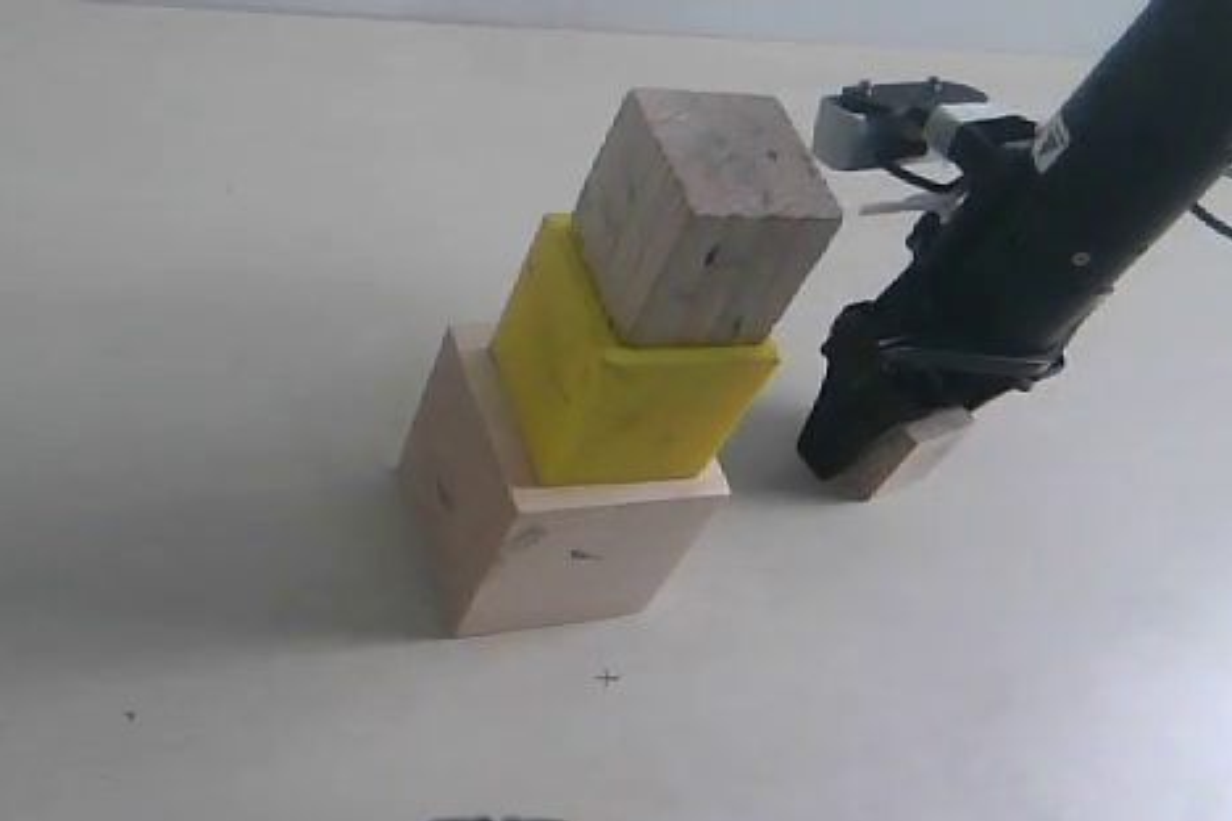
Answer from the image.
> Once the picture is rotated 180 degrees, which would have the smaller top-origin y pixel value, the largest cube @ 533,553 or the medium grainy wood cube @ 706,209?
The largest cube.
> Ranking the objects by how close they appear to the image's bottom edge, closest first, does the medium grainy wood cube @ 706,209 rank above the largest cube @ 533,553?
No.
